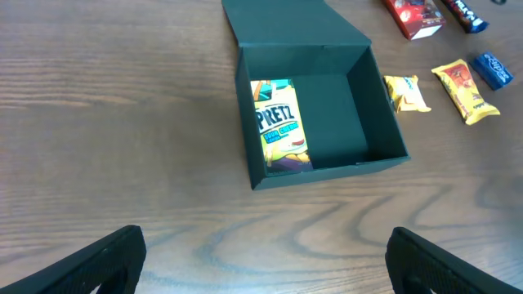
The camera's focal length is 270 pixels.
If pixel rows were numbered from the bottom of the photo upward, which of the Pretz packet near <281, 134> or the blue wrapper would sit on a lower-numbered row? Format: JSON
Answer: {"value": "the Pretz packet"}
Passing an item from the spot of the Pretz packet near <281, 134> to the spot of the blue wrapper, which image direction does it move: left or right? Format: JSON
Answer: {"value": "right"}
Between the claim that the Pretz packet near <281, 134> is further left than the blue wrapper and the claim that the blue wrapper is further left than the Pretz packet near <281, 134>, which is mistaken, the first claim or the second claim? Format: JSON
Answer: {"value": "the second claim"}
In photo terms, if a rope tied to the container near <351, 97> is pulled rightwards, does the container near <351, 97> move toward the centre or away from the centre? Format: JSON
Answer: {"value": "away from the centre"}
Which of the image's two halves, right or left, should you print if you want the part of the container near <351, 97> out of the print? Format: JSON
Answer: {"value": "left"}
